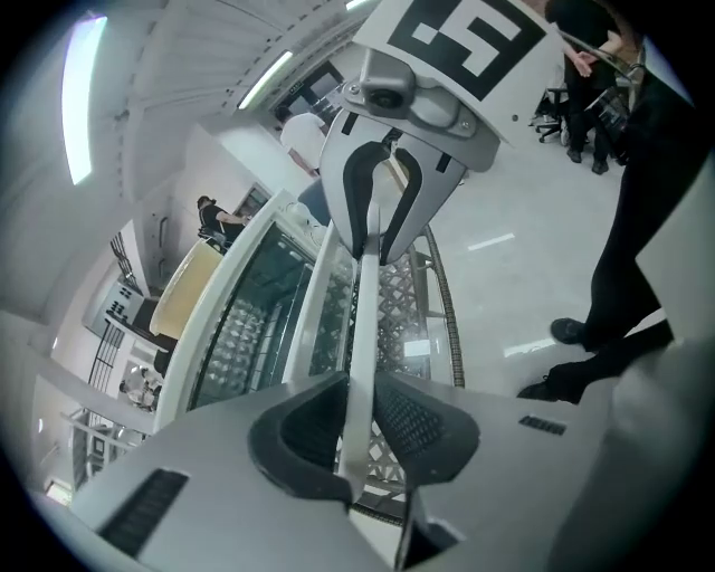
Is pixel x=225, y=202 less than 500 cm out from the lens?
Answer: Yep
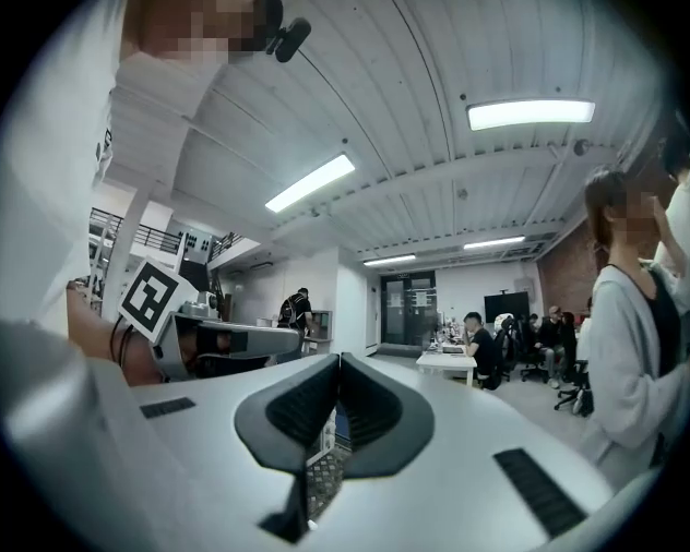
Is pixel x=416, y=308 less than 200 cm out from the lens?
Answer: Nope
